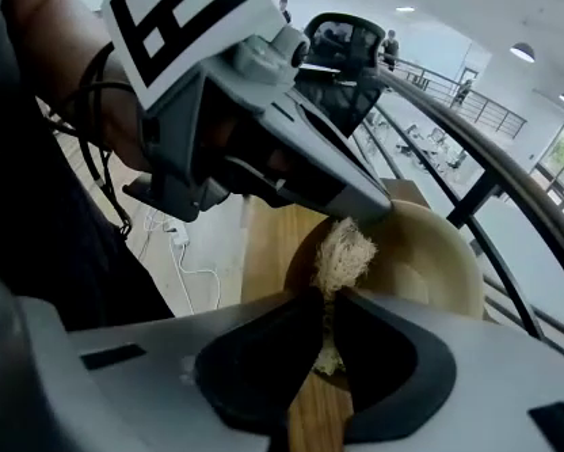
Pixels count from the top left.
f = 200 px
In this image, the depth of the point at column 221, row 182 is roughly 12.7 cm.
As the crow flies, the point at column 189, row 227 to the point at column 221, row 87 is 150.1 cm.
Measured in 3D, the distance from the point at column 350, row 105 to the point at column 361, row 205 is 79.6 cm.
